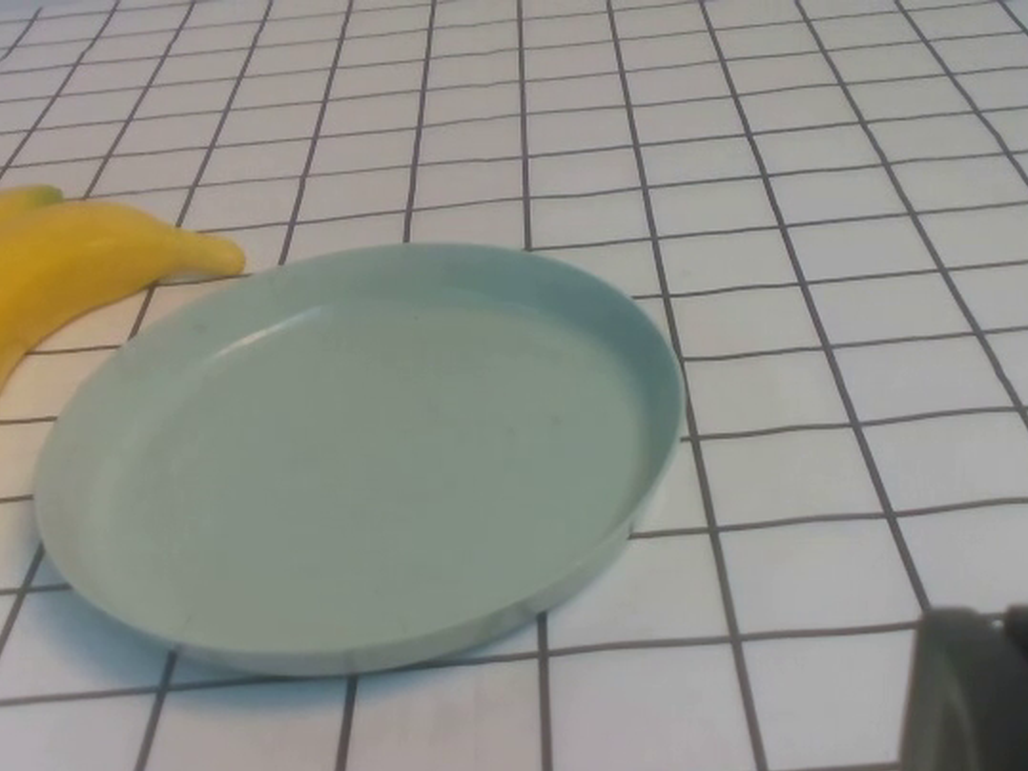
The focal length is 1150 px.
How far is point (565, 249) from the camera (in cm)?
44.3
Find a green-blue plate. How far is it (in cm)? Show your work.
Position in the image: (355, 458)
Opposite edges: (39, 525), (681, 397)
Size in the image = √((681 − 39)² + (525 − 397)²) = 655 px
Actual size ≈ 18.7 cm
Distance from the camera = focal length × actual size ÷ size in the image = 1150 × 18.7 ÷ 655 = 32.8 cm
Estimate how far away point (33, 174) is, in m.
0.529
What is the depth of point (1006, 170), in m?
0.456
